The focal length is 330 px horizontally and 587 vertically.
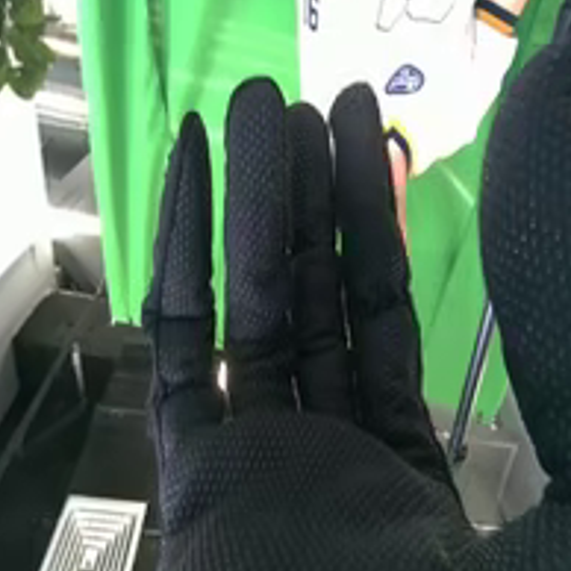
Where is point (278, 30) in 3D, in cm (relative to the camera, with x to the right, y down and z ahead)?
(-2.7, -53.7, 123.7)

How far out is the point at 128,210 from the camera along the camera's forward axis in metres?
1.381

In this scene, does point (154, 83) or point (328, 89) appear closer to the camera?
point (328, 89)

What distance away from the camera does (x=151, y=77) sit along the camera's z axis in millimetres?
1244

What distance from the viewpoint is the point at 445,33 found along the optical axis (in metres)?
0.802

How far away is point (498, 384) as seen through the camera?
1.639 m

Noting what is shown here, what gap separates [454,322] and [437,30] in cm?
102.2

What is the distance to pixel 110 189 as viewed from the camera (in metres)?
1.340

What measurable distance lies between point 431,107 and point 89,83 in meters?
1.159

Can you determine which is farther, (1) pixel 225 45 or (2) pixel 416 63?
(1) pixel 225 45

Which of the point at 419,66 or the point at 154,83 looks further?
the point at 154,83

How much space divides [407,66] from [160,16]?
875mm

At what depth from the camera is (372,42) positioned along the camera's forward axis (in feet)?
2.632

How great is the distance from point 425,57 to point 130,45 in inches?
39.48

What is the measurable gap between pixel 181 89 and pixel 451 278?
1267 millimetres

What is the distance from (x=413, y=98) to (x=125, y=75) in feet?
3.321

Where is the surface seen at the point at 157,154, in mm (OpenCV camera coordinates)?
(-508, -293, 1323)

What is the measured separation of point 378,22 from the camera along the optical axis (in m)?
0.784

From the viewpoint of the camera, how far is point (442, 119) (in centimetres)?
89.8

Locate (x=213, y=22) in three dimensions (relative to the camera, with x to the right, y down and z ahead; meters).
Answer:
(-0.265, -0.545, 1.216)

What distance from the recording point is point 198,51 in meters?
1.238
